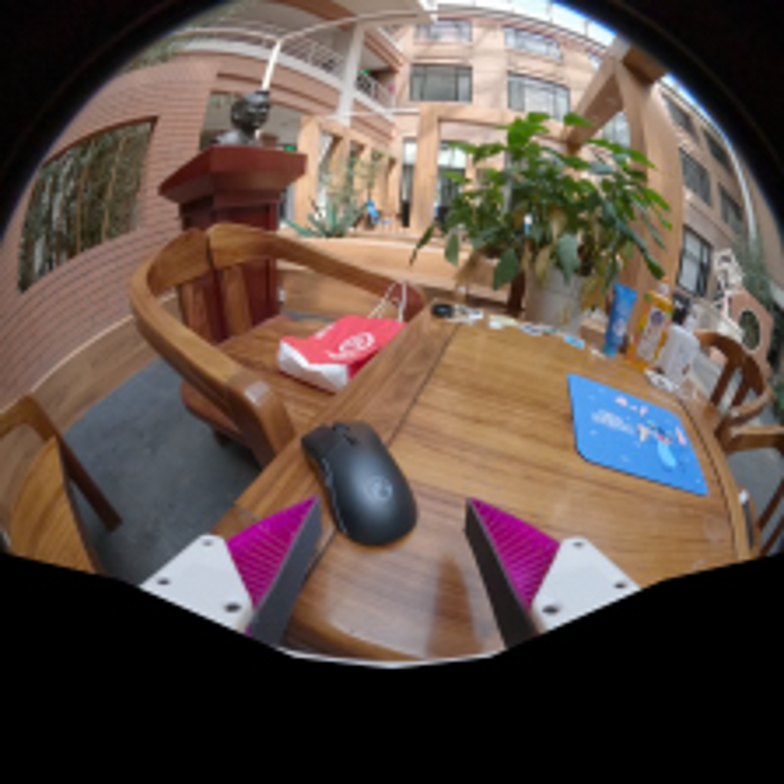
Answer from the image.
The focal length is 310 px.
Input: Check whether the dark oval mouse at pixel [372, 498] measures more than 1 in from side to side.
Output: yes
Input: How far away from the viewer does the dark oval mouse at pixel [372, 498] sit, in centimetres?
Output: 20.2 cm
